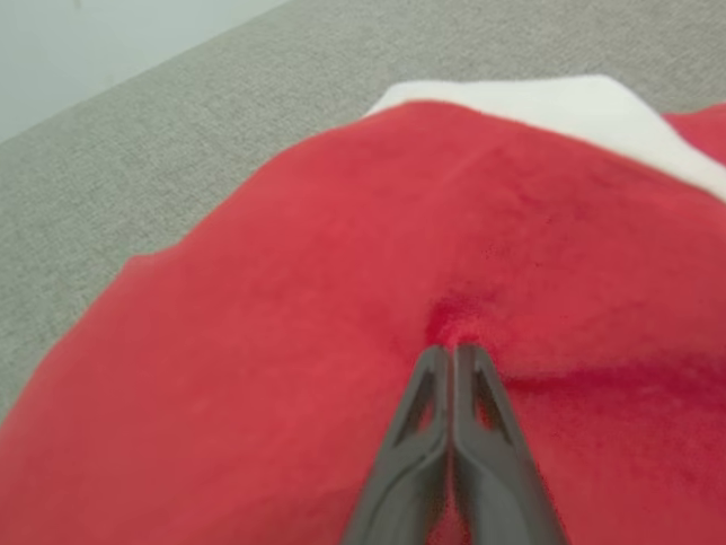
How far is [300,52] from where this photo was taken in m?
0.258

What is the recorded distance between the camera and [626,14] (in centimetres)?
24.2

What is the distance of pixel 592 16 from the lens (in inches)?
9.56

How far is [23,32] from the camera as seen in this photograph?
414mm

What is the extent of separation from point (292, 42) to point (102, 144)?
9.7cm

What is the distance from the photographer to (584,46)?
8.90 inches

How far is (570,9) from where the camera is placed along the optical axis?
9.84 inches

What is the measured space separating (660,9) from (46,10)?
0.389 meters

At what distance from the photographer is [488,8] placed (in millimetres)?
262

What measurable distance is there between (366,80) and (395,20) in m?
0.056

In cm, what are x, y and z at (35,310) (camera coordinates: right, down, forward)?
(-9.1, 1.1, 16.5)

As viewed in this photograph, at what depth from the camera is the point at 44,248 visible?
0.607ft

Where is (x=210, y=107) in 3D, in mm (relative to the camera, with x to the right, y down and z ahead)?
(-59, -64, 234)

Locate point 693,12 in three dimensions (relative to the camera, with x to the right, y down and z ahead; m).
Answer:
(0.147, -0.117, 0.237)

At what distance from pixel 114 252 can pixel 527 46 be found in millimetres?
176

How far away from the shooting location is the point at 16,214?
20.1 cm
